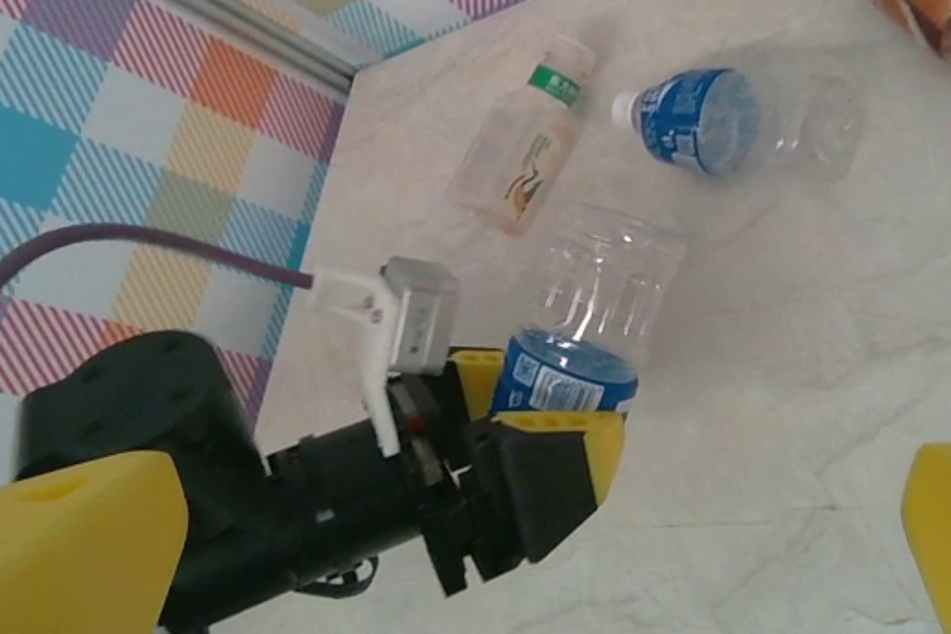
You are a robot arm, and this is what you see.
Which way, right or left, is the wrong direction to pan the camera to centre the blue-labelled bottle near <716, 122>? left
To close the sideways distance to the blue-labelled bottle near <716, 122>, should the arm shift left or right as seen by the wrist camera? right
